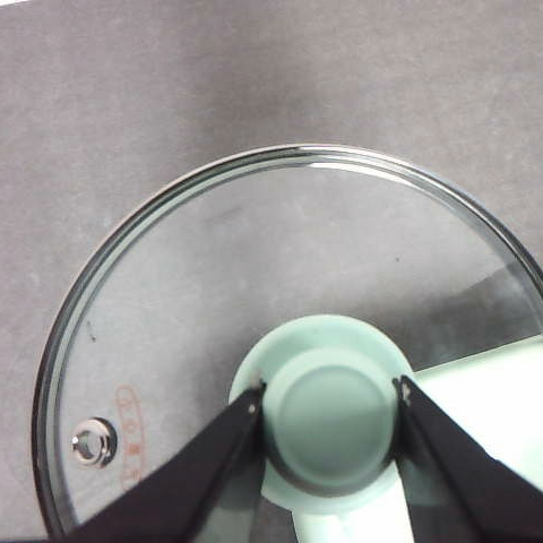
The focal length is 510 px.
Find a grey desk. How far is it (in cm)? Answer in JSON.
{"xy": [300, 80], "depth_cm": 42.8}
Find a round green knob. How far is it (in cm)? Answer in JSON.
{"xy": [329, 412], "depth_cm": 10.5}
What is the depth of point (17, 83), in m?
0.41
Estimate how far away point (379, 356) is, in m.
0.12
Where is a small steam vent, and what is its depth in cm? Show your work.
Location: (93, 440)
Edge pixels: (94, 417), (94, 465)
Apparent size = 465 − 417 = 48 px
True size ≈ 1.3 cm
Distance = focal length × true size ÷ apparent size = 510 × 1.3 ÷ 48 = 13.8 cm
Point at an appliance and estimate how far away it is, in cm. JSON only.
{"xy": [493, 390], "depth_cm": 29.9}
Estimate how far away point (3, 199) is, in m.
0.39
